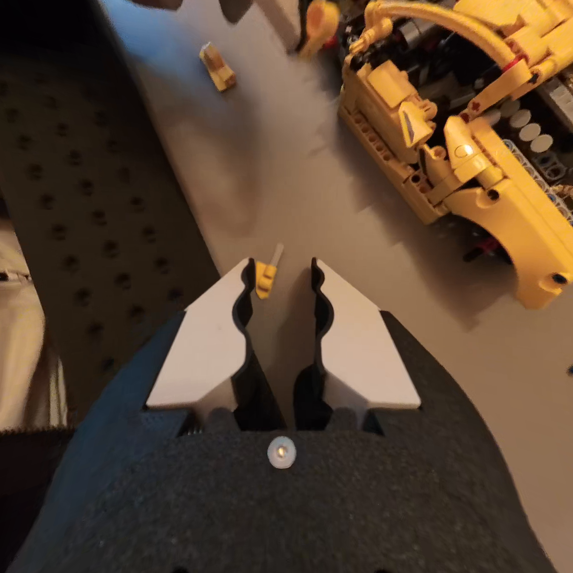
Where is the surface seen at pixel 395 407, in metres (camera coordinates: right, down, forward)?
(0.028, 0.031, 0.062)

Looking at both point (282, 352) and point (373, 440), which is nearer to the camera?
point (373, 440)

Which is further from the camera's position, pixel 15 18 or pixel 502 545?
pixel 15 18

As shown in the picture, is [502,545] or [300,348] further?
[300,348]

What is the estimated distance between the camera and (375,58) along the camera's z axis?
0.12 meters

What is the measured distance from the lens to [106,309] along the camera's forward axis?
0.14 m

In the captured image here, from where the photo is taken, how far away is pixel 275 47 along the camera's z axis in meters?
0.18

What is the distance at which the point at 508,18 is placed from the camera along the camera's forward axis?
0.10 metres

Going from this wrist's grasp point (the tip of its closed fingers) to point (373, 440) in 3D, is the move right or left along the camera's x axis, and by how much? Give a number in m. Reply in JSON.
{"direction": "right", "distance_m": 0.019}

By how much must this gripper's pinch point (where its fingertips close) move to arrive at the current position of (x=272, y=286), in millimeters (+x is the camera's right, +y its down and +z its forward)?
(-8, 15, 9)

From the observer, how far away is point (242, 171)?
16.9 cm

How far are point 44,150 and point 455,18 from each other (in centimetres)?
22.9

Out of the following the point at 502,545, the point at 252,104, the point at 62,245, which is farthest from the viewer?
the point at 252,104

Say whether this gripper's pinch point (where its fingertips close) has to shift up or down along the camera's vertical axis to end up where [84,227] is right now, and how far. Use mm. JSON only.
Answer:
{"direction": "up", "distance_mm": 20}

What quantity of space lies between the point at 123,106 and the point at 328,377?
0.692 ft

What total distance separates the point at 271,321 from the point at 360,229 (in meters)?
0.09

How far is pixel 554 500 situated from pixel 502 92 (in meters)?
0.22

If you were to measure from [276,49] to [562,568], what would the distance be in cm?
37.5

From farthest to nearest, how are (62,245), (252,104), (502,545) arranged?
(252,104) → (62,245) → (502,545)

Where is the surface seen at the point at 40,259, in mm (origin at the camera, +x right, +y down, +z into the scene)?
(-145, -16, 142)

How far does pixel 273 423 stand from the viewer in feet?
0.46

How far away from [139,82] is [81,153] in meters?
0.08

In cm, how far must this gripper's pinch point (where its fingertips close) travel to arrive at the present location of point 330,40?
14.5

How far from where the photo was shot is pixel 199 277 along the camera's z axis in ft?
0.49

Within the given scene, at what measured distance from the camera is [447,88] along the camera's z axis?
143 millimetres

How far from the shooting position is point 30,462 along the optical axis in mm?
127

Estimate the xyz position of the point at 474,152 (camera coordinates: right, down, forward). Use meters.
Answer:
(0.088, -0.063, 0.113)
